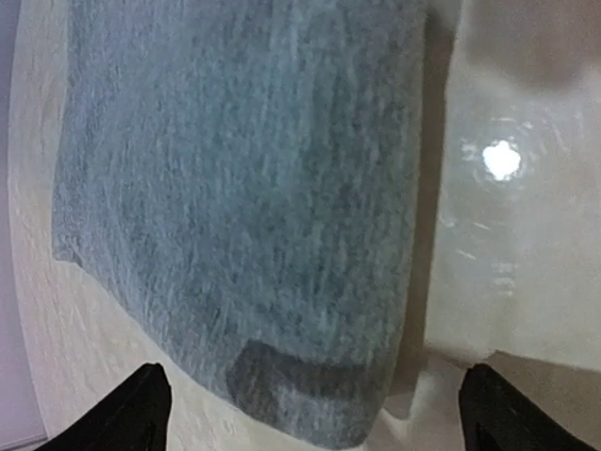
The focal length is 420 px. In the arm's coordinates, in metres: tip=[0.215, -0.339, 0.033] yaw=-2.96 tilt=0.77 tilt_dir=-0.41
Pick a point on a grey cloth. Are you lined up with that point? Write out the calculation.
Grey cloth: pixel (236, 175)
Going straight down, the gripper lands at: (371, 354)
Offset right in the image ~ -0.055 m
Offset up in the image ~ 0.051 m
Image right, in the arm's axes = (cos(yaw), sin(yaw)) = (cos(-2.96), sin(-2.96)) = (-0.984, -0.181)
Image up, in the arm's axes = (-sin(yaw), cos(yaw)) = (0.181, -0.984)
Move = offset right * image right + offset up * image up = -0.055 * (-0.984, -0.181) + 0.051 * (0.181, -0.984) = (0.063, -0.040) m
Target = tip + move = (0.215, -0.339) + (0.063, -0.040) = (0.278, -0.379) m
Length of the move = sqrt(0.063**2 + (-0.040)**2) = 0.075 m
Lined up (within 0.02 m)? 0.075 >= 0.02, so no
